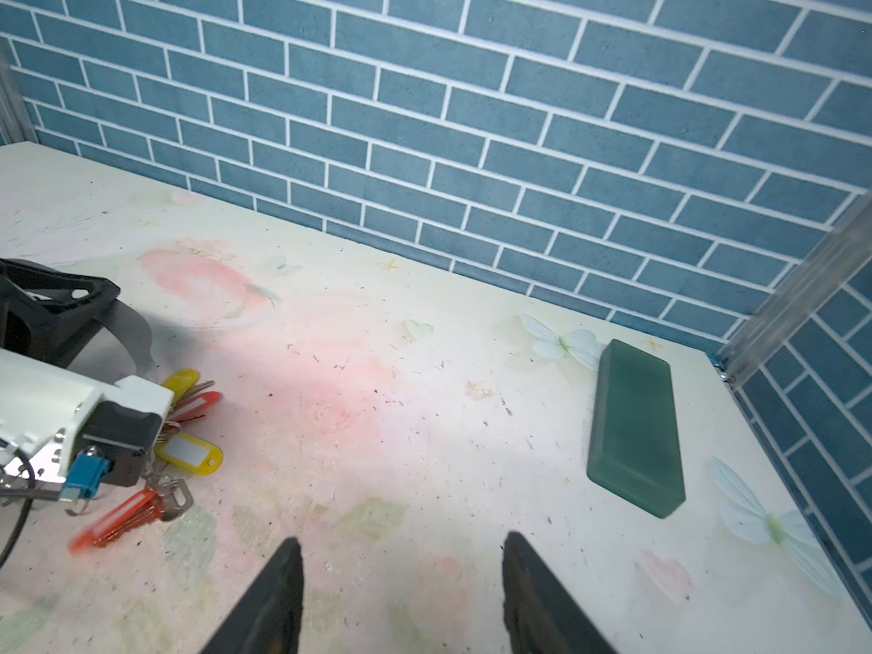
- If the yellow key at [183, 380] stays put and the dark green block at [634, 450] is nudged so they separate, which way is the dark green block at [634, 450] nudged, right or left, as the camera sees it?
- right
- If a detector's box slid from the dark green block at [634, 450] onto the yellow key at [183, 380] by mistake, did it slide right or left?
- left
